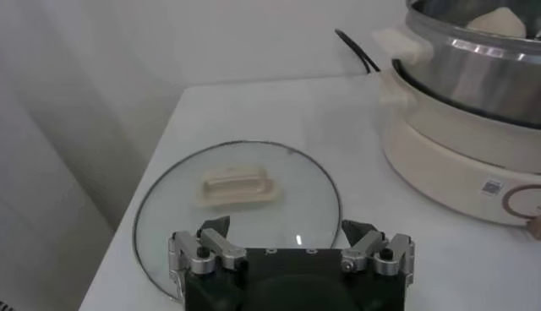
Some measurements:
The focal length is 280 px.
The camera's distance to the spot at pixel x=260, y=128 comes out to 21.1 in.
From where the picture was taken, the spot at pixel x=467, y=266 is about 12.4 in away.
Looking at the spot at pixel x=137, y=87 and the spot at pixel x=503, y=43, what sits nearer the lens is the spot at pixel x=503, y=43.
